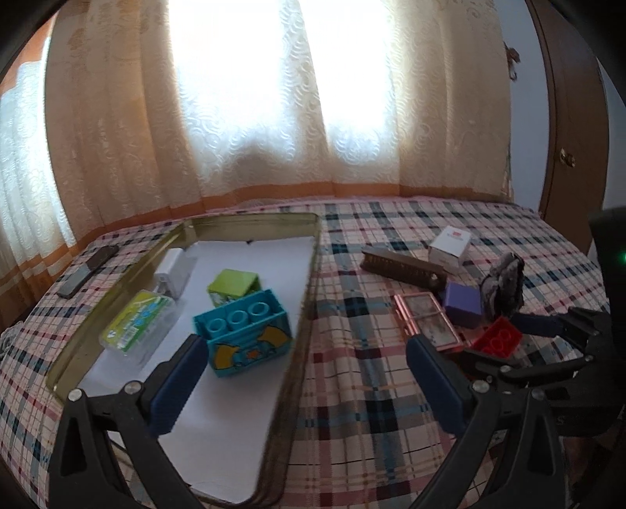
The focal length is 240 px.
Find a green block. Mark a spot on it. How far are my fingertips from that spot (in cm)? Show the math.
Where the fingertips would meet: at (305, 330), depth ≈ 13.1 cm
Green block: at (231, 285), depth ≈ 20.0 cm
Forward = object depth − fingertip depth = 20.0 − 13.1 = 6.9 cm
Right of the fingertips ≈ -6.5 cm
Down from the fingertips ≈ -2.0 cm
Straight-line distance = √(forward² + right² + down²) = √(6.9² + (-6.5)² + (-2.0)²) = 9.7 cm
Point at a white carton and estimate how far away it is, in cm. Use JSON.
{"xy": [448, 249], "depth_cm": 24.5}
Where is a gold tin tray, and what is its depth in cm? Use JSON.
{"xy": [181, 234], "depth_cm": 30.0}
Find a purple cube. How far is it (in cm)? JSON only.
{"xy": [461, 301], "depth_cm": 18.5}
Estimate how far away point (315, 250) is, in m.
0.217
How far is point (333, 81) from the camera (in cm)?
33.1
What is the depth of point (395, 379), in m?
0.154
